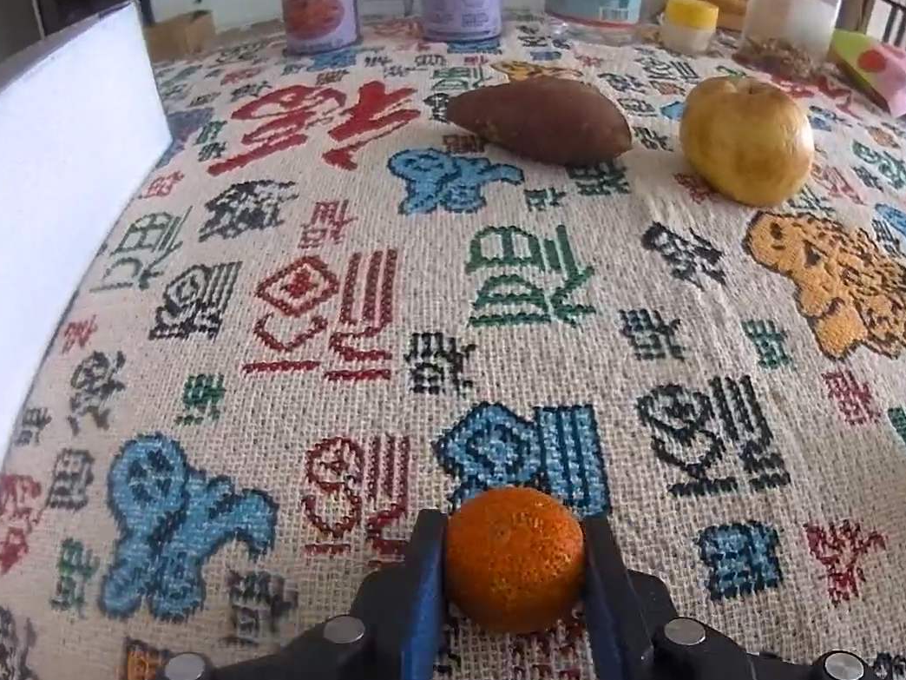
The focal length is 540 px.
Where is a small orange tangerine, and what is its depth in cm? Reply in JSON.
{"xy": [515, 558], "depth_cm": 10.2}
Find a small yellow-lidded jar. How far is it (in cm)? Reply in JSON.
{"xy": [691, 20], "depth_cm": 34.5}
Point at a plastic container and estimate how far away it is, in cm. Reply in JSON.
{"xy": [792, 5], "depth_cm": 32.1}
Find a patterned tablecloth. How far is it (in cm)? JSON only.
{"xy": [604, 305], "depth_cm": 17.7}
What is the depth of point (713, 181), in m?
0.216
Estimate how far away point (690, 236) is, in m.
0.203
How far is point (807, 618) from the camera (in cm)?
11.2
